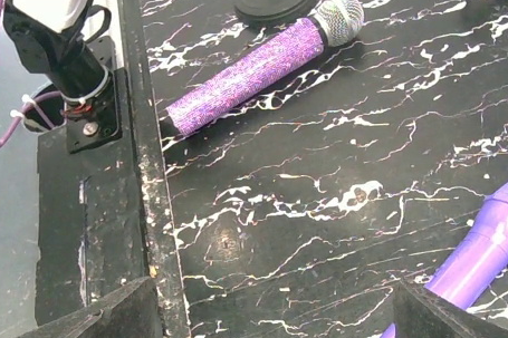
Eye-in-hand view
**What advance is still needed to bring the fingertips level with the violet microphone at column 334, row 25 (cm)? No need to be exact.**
The violet microphone at column 334, row 25 is 38cm ahead.

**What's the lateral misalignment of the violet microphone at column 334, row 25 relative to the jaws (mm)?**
My estimate is 62mm to the right.

